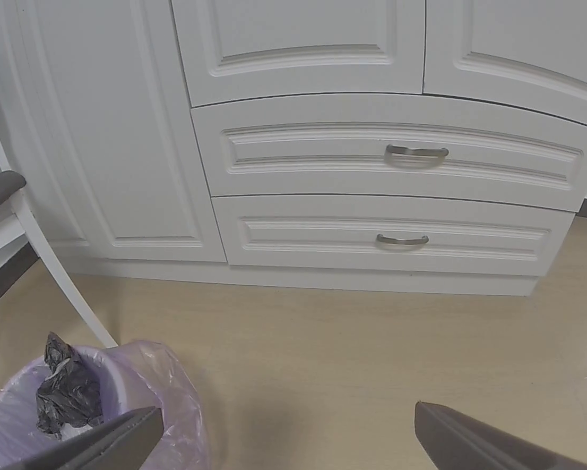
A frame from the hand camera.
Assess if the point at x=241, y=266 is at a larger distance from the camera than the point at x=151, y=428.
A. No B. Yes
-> B.
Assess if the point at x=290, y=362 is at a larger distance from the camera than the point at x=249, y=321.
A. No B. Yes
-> A.
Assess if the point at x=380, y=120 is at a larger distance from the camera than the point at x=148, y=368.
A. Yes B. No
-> A.
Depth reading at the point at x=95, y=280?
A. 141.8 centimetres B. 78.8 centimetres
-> B.
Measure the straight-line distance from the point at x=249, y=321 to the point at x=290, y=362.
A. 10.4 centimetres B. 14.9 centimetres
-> B.
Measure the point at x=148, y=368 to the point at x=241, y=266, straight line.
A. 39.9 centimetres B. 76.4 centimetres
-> A.
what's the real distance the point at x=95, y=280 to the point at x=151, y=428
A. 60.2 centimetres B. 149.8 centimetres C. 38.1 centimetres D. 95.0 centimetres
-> D.
